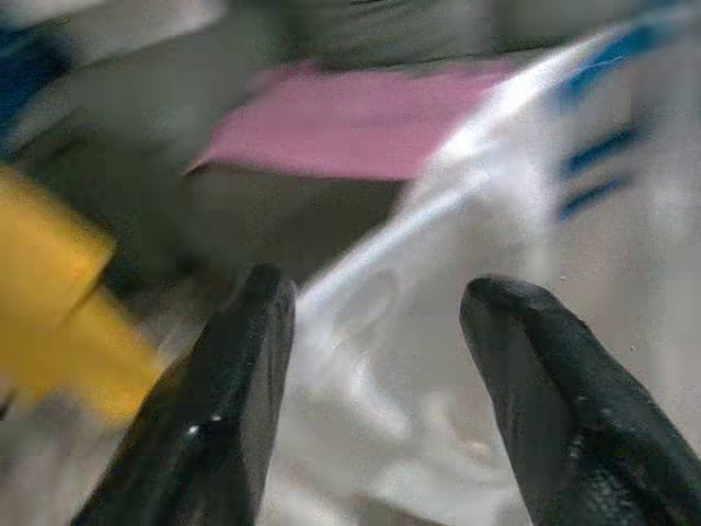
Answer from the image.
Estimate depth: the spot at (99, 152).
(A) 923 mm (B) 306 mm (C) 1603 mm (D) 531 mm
A
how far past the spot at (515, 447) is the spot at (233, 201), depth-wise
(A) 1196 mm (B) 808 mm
B
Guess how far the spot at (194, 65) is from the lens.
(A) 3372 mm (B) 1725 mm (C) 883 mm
C
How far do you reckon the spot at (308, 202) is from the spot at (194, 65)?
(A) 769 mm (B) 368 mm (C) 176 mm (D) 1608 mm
B
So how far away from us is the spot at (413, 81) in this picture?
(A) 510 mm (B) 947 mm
B
